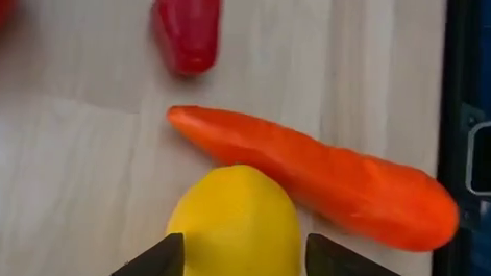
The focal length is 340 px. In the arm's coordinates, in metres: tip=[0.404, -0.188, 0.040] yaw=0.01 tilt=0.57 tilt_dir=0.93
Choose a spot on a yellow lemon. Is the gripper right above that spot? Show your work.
Yellow lemon: at (236, 257)
Going straight down, the gripper lands at: (245, 247)
Offset right in the picture ~ -0.002 m
Offset up in the picture ~ -0.003 m
Picture right, in the arm's axes = (cos(yaw), sin(yaw)) = (cos(0.01), sin(0.01)) = (1.000, 0.010)
Picture up, in the arm's axes = (-sin(yaw), cos(yaw)) = (-0.010, 1.000)
Move = offset right * picture right + offset up * picture up = -0.002 * (1.000, 0.010) + (-0.003) * (-0.010, 1.000) = (-0.002, -0.003) m
New position = tip + move = (0.404, -0.188) + (-0.002, -0.003) = (0.402, -0.191) m
Distance to move = sqrt((-0.002)**2 + (-0.003)**2) = 0.004 m
Lined up (within 0.02 m)? 0.004 < 0.02, so yes
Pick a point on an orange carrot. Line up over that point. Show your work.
Orange carrot: at (326, 180)
Going straight down, the gripper lands at: (245, 247)
Offset right in the picture ~ 0.050 m
Offset up in the picture ~ 0.026 m
Picture right, in the arm's axes = (cos(yaw), sin(yaw)) = (cos(0.01), sin(0.01)) = (1.000, 0.010)
Picture up, in the arm's axes = (-sin(yaw), cos(yaw)) = (-0.010, 1.000)
Move = offset right * picture right + offset up * picture up = 0.050 * (1.000, 0.010) + 0.026 * (-0.010, 1.000) = (0.050, 0.026) m
New position = tip + move = (0.404, -0.188) + (0.050, 0.026) = (0.454, -0.162) m
Distance to move = sqrt(0.050**2 + 0.026**2) = 0.056 m
Already lined up (within 0.02 m)? 0.056 >= 0.02, so no
